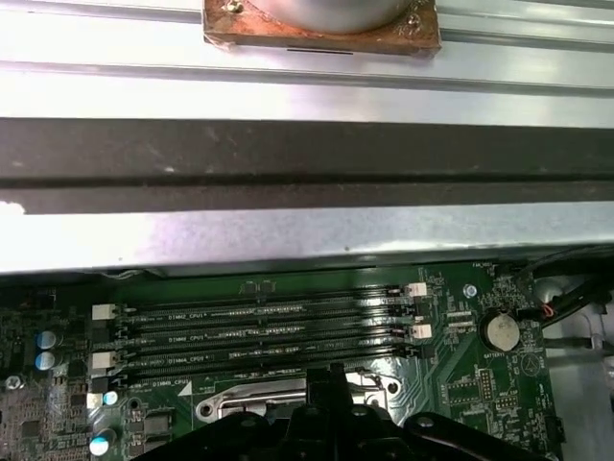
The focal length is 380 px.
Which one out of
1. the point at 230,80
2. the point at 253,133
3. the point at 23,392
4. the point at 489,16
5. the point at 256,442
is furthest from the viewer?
the point at 489,16

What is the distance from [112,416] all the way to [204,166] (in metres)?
0.172

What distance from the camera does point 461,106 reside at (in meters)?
0.261

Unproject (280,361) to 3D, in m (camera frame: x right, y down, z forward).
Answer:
(-0.012, 0.063, 0.188)

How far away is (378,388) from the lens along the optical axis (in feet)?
0.631

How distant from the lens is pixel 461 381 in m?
0.205

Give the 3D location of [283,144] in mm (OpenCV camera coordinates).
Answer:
(-3, -12, 49)

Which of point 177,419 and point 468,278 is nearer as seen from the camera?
point 177,419

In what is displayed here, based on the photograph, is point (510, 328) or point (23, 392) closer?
point (23, 392)

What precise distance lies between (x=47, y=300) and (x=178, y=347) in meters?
0.064

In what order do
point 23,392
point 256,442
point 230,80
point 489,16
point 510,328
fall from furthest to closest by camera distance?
point 489,16
point 230,80
point 510,328
point 23,392
point 256,442

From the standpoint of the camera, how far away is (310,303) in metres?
0.196

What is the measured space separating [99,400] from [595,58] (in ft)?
1.307

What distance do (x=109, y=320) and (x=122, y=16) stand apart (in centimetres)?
18.2

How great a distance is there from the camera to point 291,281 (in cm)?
19.6

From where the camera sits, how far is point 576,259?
0.248 m

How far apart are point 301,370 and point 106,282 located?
0.104 m

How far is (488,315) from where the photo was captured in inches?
8.42

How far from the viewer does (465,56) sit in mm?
269

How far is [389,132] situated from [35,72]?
0.796 feet

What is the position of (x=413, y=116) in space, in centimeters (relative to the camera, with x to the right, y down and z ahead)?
(7.2, -7.8, 25.3)

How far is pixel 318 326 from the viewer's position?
0.637 ft
